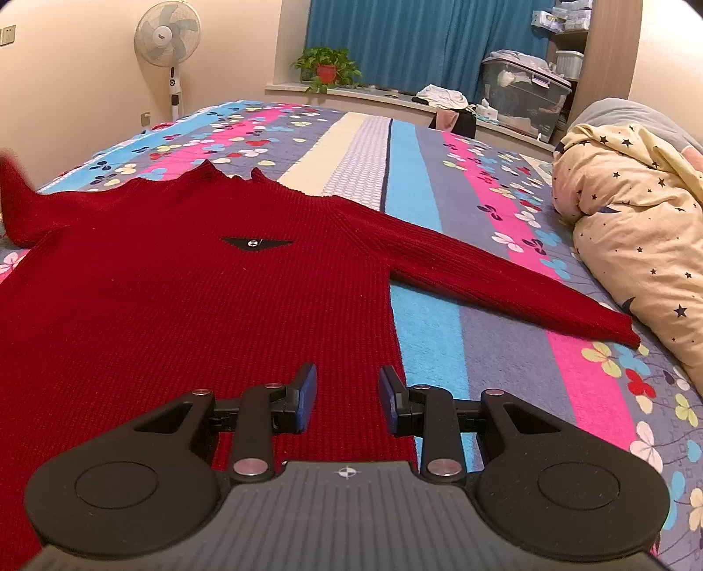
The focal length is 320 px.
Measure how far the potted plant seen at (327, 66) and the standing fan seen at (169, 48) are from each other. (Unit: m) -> 1.01
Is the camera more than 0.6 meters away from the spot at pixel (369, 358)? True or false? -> False.
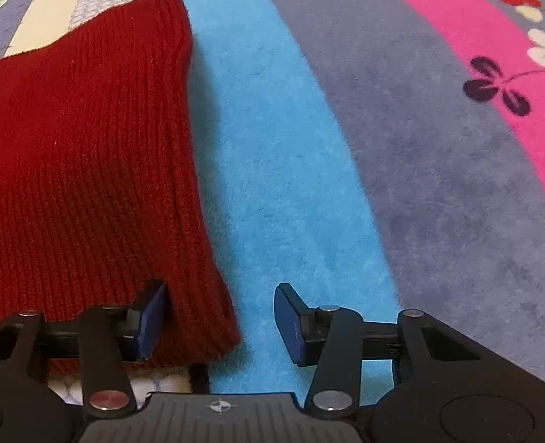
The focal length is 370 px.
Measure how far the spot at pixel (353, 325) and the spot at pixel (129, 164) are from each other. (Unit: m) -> 0.11
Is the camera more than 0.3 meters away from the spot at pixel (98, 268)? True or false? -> False.
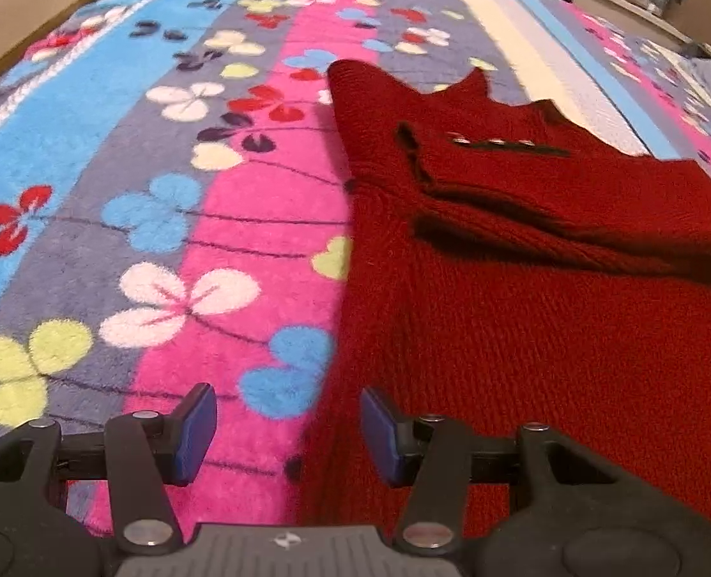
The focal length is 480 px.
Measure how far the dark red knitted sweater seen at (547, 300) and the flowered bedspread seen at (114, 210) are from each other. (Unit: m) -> 0.29
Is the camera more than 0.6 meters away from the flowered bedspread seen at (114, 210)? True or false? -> False.
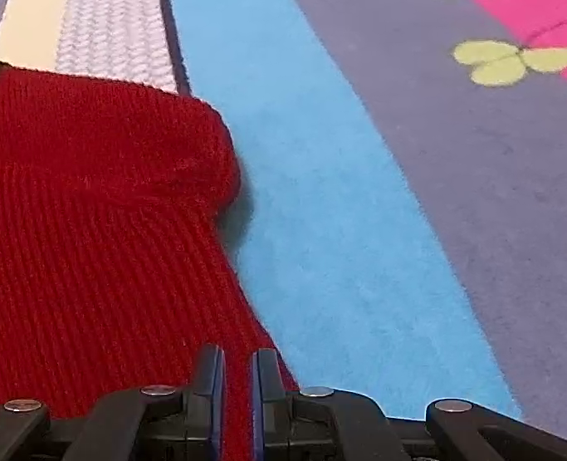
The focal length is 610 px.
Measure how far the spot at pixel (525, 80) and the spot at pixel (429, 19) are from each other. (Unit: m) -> 0.10
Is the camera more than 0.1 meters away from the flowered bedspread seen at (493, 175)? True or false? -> True.
